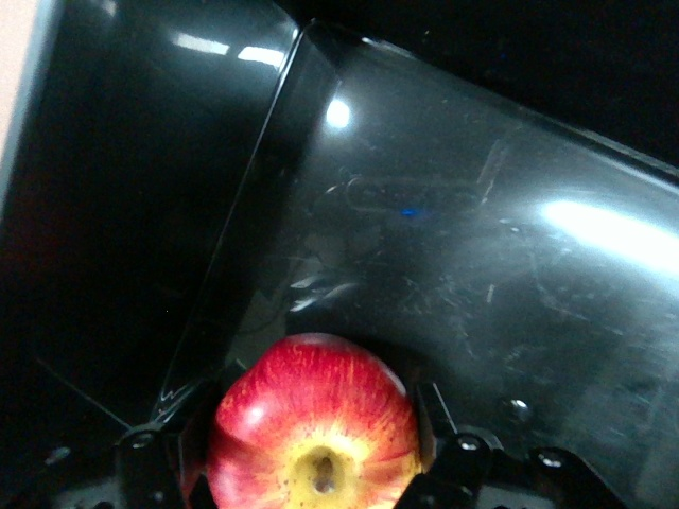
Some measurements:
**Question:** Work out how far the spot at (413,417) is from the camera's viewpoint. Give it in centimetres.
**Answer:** About 13.4 cm

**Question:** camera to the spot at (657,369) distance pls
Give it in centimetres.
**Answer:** About 16.0 cm

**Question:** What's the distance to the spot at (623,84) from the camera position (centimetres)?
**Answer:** About 11.5 cm

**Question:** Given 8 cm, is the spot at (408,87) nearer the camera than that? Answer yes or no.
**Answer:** No

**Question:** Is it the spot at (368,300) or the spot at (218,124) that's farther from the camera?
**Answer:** The spot at (368,300)

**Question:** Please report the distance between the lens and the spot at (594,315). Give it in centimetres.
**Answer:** About 16.1 cm

